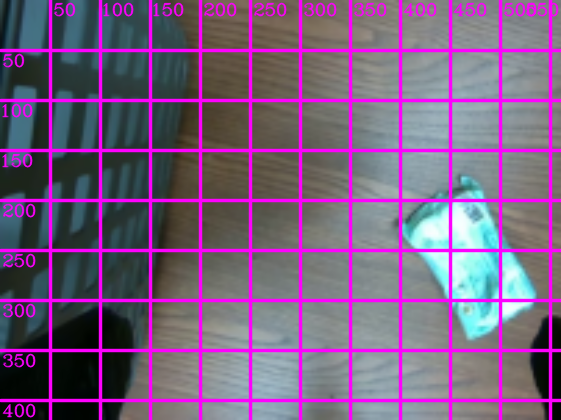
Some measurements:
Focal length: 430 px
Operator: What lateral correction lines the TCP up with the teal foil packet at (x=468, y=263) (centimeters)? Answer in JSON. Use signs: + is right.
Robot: {"right_cm": 11.8}
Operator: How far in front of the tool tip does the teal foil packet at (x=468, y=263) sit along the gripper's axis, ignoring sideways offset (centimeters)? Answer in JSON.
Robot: {"estimate_cm": 22.3}
